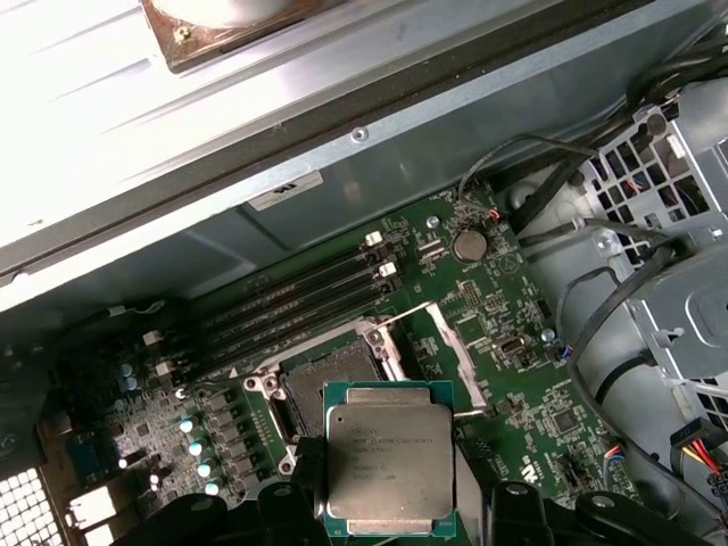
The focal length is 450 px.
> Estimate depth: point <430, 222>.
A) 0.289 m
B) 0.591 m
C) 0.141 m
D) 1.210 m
A
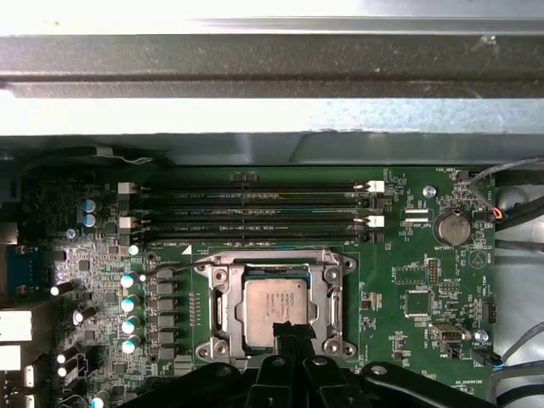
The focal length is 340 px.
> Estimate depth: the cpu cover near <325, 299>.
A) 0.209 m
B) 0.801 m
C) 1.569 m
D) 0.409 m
A
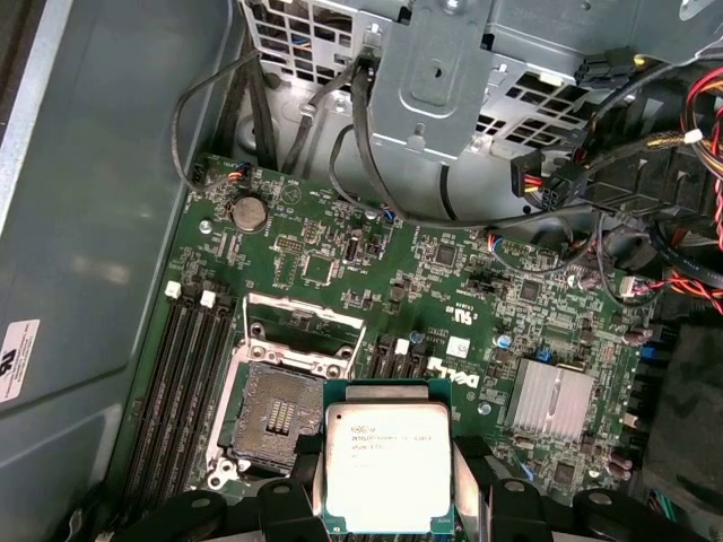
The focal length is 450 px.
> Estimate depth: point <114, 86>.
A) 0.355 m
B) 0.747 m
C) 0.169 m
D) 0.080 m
C
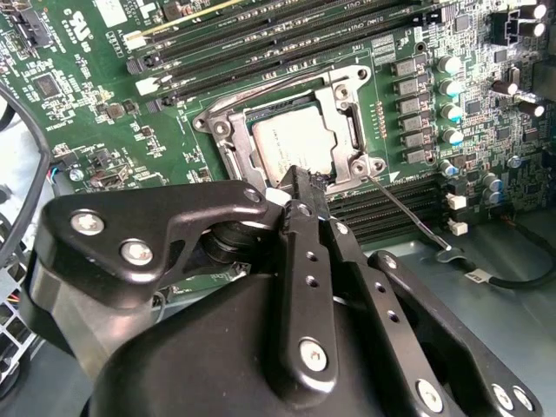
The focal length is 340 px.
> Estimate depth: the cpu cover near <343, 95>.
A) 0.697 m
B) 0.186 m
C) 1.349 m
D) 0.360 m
B
